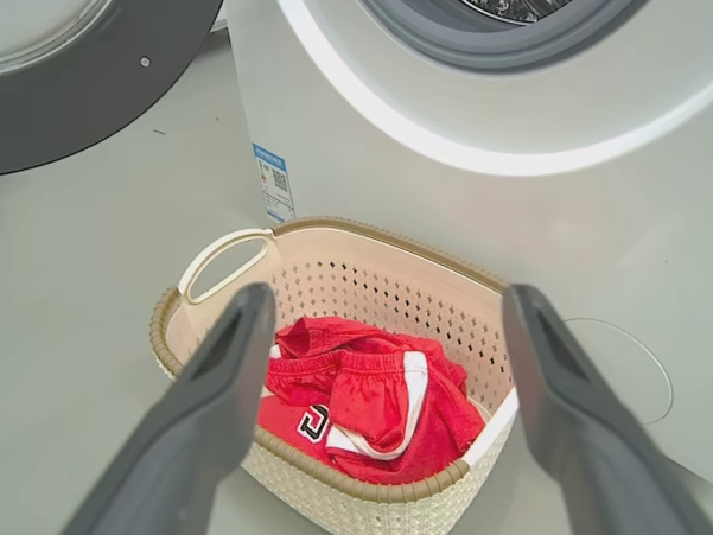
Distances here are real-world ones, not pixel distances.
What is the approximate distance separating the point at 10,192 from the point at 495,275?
0.81 metres

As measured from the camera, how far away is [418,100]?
47.3 cm

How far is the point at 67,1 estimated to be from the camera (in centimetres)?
42.6

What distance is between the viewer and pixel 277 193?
67.5 centimetres

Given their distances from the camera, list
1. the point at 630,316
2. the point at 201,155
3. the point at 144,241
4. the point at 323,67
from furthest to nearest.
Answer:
the point at 201,155 → the point at 144,241 → the point at 323,67 → the point at 630,316

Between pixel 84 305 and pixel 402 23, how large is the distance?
48.6 cm

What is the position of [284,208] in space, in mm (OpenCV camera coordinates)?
(-85, -69, 681)

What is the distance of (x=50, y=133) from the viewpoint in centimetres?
45.8

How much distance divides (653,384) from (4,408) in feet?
1.93

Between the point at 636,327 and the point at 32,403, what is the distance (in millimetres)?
551

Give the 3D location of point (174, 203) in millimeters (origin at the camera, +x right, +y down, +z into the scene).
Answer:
(-271, -95, 871)

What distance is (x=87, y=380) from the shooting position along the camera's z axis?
0.59 meters

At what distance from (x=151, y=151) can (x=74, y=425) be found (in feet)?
1.96

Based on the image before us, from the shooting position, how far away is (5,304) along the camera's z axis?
69.6cm

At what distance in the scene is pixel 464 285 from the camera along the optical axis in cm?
48.0

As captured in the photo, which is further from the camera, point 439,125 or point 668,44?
point 439,125

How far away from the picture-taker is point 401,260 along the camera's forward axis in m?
0.51

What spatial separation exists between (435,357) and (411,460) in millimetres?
96

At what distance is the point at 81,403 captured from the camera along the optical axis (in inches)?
22.15

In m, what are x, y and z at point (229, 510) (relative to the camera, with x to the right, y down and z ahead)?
(-0.104, 0.199, 0.465)

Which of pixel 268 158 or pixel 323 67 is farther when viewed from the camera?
pixel 268 158

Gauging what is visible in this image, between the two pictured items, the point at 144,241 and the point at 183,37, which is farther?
the point at 144,241

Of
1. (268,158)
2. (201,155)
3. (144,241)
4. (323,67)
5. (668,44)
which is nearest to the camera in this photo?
(668,44)
